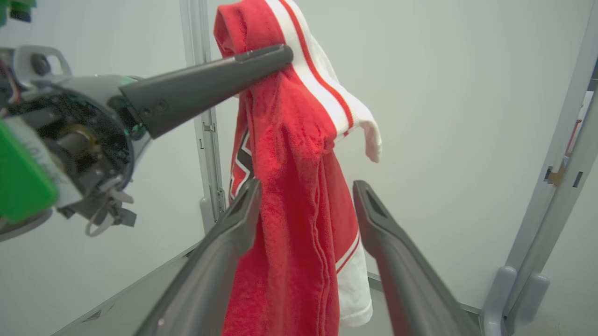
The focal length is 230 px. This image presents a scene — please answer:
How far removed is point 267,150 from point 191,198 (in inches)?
29.50

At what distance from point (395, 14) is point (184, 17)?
595 millimetres

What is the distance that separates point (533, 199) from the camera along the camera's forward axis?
1.609ft

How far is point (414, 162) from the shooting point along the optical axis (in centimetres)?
58.7

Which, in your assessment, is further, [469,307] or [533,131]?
[469,307]

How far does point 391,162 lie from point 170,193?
669mm

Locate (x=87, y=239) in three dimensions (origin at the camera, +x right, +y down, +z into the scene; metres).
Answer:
(-0.521, 0.175, 0.540)

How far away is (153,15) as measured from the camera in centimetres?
59.1

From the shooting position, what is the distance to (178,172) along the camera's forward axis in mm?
728

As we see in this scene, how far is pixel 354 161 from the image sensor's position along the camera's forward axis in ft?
2.162

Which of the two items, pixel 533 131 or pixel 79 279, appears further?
pixel 79 279

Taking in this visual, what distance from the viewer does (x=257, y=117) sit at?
145 mm

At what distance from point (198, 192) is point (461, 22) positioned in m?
0.877

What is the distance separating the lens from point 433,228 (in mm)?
608

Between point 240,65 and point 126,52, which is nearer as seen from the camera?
point 240,65

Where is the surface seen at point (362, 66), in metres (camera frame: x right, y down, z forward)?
(0.161, -0.259, 0.581)

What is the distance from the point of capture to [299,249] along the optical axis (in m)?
0.142

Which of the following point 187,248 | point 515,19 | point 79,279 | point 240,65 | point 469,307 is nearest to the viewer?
point 240,65

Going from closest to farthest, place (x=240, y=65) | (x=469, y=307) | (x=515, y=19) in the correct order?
(x=240, y=65)
(x=515, y=19)
(x=469, y=307)

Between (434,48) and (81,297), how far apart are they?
1042 millimetres

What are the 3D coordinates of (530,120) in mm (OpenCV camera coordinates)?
(482, -101, 458)

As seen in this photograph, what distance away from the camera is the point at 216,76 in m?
0.128

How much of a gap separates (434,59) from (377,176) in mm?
315
